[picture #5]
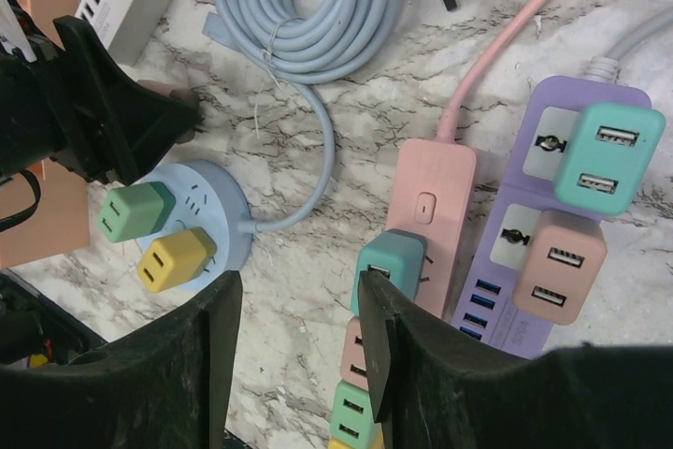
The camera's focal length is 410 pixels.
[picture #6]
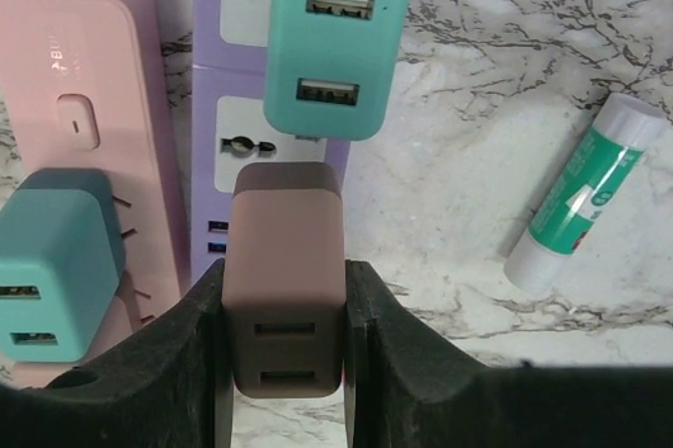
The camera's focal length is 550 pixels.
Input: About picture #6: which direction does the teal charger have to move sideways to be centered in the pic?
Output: right
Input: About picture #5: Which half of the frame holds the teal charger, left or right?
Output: right
